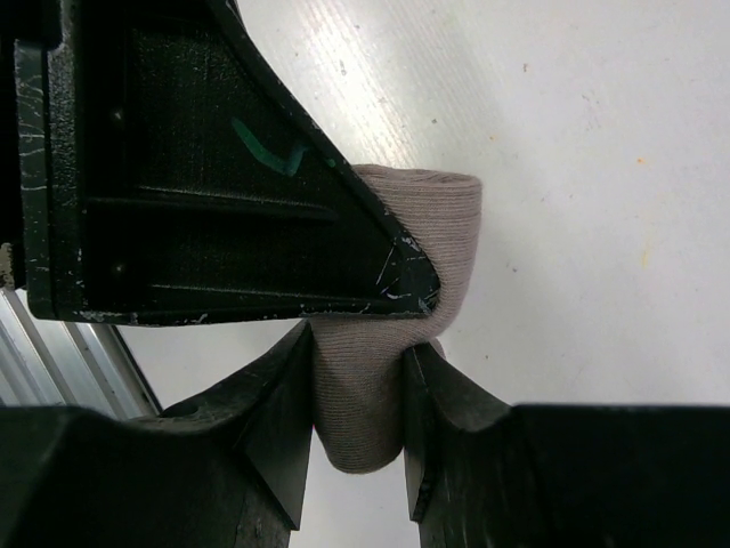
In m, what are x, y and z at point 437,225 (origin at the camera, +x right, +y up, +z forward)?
(0.016, 0.012, 0.114)

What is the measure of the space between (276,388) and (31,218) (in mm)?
55

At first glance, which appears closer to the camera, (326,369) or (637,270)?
(326,369)

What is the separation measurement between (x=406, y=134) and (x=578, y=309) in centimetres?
18.1

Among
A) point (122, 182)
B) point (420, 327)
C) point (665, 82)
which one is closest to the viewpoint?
point (122, 182)

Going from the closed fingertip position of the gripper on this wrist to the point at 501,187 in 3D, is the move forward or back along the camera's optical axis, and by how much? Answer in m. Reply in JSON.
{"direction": "forward", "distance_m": 0.176}

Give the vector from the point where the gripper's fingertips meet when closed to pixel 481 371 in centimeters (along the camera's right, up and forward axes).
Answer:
(8.5, -5.6, 18.4)

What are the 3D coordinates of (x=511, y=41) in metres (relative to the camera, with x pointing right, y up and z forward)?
(0.099, 0.165, 0.320)

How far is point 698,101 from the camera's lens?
0.320 m

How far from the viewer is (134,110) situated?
9.0 cm

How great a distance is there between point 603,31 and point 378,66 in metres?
0.164

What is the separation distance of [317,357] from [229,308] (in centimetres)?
2.3

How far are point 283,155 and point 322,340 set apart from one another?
4.9 cm

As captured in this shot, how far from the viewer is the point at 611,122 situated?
322mm

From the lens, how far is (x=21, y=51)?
0.245 feet

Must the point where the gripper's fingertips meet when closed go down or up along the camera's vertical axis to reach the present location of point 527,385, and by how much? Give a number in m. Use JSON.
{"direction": "down", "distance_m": 0.066}

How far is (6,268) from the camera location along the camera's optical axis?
0.084m

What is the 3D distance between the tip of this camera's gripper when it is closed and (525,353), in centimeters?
22.1

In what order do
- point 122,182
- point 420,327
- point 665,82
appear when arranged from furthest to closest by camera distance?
point 665,82 → point 420,327 → point 122,182

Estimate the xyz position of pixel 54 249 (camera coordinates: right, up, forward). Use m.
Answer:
(-0.060, 0.004, 0.084)

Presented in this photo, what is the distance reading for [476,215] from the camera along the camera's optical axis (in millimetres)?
119

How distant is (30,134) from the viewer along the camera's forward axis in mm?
78

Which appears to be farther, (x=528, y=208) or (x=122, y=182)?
(x=528, y=208)

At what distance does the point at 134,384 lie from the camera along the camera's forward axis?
0.339m

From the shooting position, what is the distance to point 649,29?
0.318 metres

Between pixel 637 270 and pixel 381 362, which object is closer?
pixel 381 362
